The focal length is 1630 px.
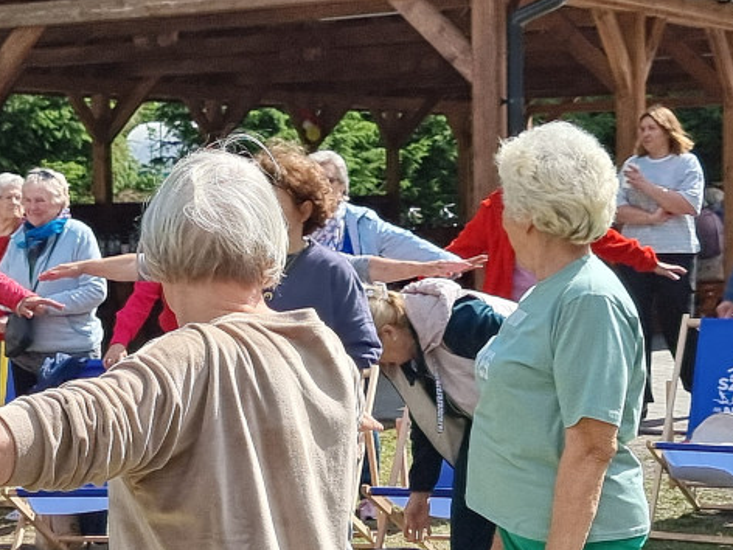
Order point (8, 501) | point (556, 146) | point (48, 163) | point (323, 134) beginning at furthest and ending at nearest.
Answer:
1. point (48, 163)
2. point (323, 134)
3. point (8, 501)
4. point (556, 146)

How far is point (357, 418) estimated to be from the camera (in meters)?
2.41

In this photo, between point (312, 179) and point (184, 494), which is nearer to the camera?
point (184, 494)

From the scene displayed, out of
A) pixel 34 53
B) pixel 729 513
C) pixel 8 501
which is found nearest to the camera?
pixel 8 501

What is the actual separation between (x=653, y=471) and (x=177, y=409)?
6655mm

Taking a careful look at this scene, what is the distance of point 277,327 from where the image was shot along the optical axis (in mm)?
2260

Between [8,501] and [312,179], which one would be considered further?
[8,501]

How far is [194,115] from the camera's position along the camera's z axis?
2147 centimetres

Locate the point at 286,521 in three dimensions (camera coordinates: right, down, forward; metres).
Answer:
(-0.11, 0.34, 2.23)

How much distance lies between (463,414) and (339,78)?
16.3m

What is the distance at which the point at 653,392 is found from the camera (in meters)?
10.9

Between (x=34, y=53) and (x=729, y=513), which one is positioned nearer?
(x=729, y=513)

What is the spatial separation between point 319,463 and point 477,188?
26.4 ft

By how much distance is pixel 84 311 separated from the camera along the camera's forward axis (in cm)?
702

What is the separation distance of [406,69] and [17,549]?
13.4 metres

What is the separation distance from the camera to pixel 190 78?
20.6 m

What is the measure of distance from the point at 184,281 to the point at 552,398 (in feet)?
3.30

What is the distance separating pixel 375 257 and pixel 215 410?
3.92 m

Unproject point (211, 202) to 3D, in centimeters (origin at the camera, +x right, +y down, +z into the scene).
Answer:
(-21, -10, 219)

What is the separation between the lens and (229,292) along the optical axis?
2.23 meters

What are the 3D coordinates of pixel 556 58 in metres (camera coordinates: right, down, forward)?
(2.23, -2.56, 19.78)

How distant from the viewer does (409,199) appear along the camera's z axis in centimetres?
3115

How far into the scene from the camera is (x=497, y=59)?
33.6ft
